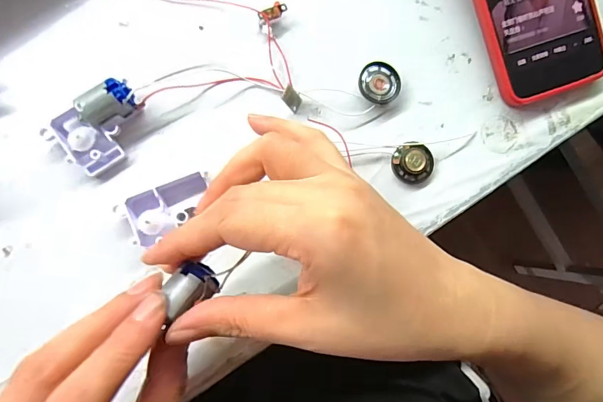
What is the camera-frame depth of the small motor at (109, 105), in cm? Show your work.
Opposite edges: (79, 120), (131, 89)
Actual size parallel to the image plane ≈ 3.3 cm
Apparent size = √((131 − 79)² + (120 − 89)²) = 61 px
Focal length ≈ 410 px
Depth = focal length × actual size ÷ apparent size = 410 × 3.3 ÷ 61 = 22.2 cm
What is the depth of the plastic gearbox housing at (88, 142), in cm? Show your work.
Opposite edges: (61, 113), (116, 164)
Actual size parallel to the image plane ≈ 4.1 cm
Apparent size = √((116 − 61)² + (164 − 113)²) = 75 px
Depth = focal length × actual size ÷ apparent size = 410 × 4.1 ÷ 75 = 22.4 cm
